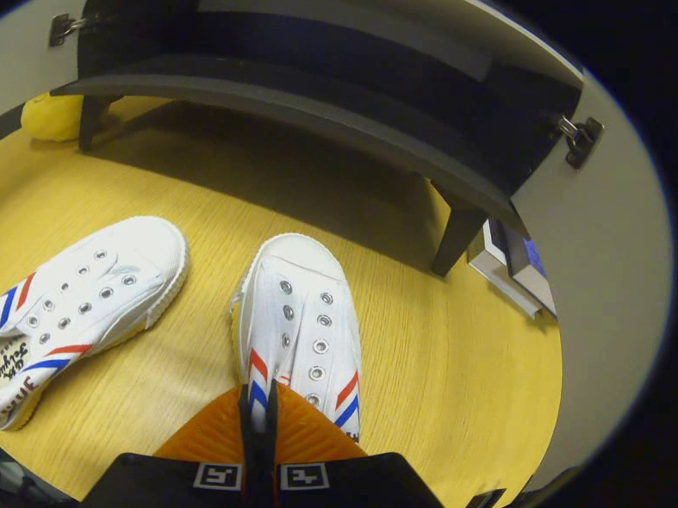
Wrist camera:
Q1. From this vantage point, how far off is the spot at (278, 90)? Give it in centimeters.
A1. 18.6 cm.

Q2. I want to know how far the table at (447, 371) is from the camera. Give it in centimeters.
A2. 21.3 cm.

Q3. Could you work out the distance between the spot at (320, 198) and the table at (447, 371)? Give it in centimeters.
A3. 23.1 cm.

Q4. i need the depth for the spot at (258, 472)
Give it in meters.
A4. 0.062 m.

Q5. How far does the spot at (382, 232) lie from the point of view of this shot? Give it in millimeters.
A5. 296 mm.

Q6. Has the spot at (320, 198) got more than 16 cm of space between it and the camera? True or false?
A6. True.

